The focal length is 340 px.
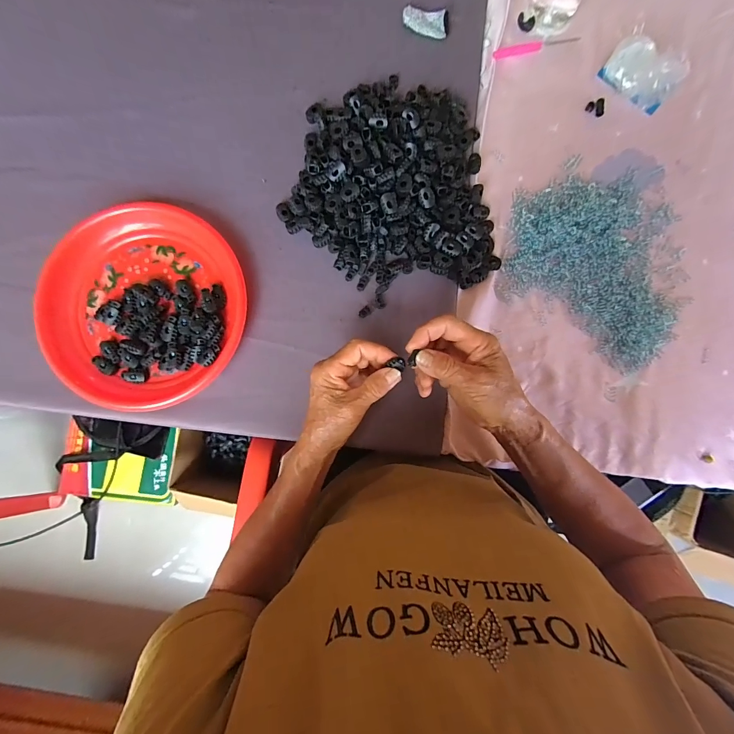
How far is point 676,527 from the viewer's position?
694 mm

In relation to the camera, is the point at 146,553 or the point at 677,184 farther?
the point at 146,553

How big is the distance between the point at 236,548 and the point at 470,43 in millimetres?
643

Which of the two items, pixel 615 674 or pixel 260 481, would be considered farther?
pixel 260 481

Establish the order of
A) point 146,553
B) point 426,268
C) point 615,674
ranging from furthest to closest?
point 146,553 > point 426,268 > point 615,674

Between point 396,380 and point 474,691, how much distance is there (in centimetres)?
20.4

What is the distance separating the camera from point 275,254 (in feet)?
1.34

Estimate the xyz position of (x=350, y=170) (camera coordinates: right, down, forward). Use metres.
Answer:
(-0.018, -0.217, 0.380)

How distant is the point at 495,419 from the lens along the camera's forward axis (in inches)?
11.53

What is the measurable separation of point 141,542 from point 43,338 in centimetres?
88.0

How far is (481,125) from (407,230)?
0.573ft

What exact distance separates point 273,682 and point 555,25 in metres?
0.71

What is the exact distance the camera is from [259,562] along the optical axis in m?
0.32

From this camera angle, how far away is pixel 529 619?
0.651ft

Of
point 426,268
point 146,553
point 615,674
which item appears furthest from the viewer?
point 146,553

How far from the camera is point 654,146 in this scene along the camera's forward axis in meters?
0.43

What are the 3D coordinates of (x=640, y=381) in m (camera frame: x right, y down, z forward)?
(0.322, 0.018, 0.407)

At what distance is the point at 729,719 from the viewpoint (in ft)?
0.56

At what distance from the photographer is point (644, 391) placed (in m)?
0.41

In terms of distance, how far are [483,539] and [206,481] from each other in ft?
2.41

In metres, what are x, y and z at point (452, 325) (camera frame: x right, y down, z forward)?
(0.074, -0.035, 0.298)

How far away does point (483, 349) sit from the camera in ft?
0.97

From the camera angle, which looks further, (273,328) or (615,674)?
(273,328)
